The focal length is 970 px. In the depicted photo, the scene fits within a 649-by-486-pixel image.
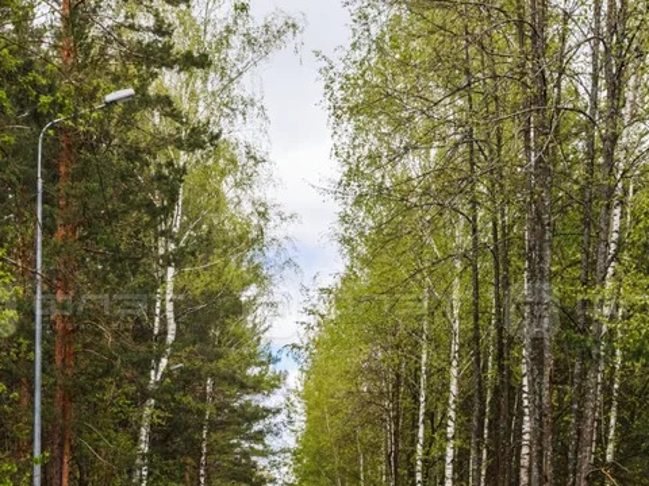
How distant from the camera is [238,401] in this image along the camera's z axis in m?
37.7

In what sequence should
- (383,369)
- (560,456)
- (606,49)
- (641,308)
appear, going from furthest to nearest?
(383,369)
(560,456)
(606,49)
(641,308)

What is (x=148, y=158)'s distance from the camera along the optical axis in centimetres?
2141

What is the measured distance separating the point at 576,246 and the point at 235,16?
1064 centimetres

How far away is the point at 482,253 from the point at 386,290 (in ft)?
9.56

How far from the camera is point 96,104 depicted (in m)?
13.8

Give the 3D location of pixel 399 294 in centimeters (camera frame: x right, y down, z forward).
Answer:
(169, 121, 2269)

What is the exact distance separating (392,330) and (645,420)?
610 cm

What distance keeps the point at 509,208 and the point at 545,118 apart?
3839 millimetres

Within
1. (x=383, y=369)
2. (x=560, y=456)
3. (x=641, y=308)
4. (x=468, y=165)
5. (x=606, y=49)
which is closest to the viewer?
(x=641, y=308)

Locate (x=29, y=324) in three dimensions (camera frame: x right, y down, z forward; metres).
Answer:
(-6.00, 1.65, 19.21)

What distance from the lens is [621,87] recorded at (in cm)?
1688

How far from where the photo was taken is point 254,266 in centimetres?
3085

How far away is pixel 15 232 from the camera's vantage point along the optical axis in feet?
63.0

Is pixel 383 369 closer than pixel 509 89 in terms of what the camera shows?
No

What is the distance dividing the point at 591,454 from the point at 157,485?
50.3ft

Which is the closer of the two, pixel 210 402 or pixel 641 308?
pixel 641 308

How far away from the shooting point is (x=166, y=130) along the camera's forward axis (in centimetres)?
2579

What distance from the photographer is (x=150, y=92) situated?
23.3 metres

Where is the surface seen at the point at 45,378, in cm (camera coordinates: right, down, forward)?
(-569, 276, 1925)

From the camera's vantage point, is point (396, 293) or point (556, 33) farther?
point (396, 293)

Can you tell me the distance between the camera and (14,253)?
63.9 feet

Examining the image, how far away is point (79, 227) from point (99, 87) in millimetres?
6506
